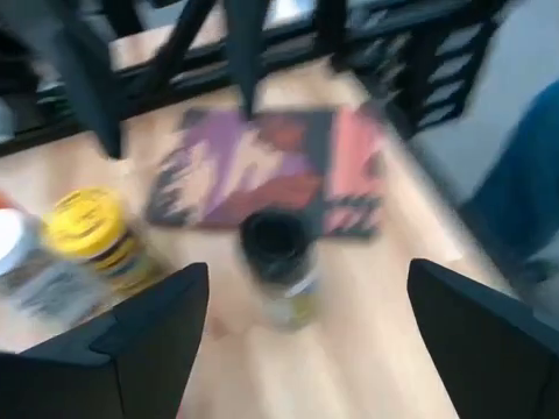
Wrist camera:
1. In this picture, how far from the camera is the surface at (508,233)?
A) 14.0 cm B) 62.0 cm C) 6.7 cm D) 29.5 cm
B) 62.0 cm
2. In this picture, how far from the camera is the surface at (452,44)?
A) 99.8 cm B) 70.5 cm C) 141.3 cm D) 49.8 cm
D) 49.8 cm
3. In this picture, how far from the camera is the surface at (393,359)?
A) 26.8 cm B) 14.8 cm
A) 26.8 cm
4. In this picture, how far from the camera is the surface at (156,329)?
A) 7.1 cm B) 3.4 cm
A) 7.1 cm
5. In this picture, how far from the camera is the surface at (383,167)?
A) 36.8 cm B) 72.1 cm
A) 36.8 cm
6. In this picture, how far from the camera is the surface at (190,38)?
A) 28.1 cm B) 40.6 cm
B) 40.6 cm
